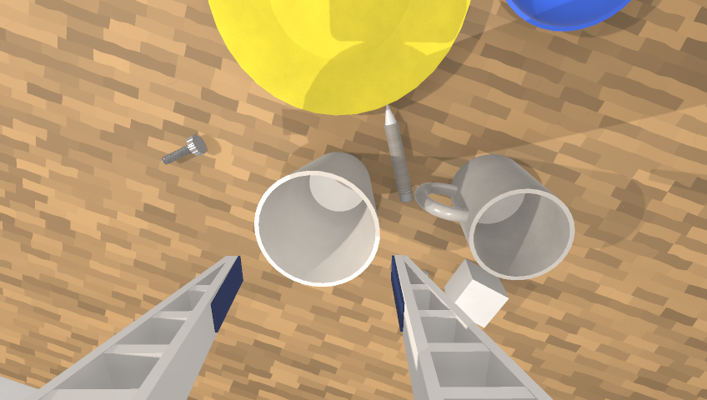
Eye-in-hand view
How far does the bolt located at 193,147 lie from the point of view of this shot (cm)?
34.3 cm
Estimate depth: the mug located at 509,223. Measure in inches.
13.4 in
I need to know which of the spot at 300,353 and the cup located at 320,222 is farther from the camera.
the spot at 300,353
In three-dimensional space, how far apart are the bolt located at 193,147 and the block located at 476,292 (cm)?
28.7 cm
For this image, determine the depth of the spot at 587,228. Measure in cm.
35.0 cm
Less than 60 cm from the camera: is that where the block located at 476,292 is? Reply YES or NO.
YES
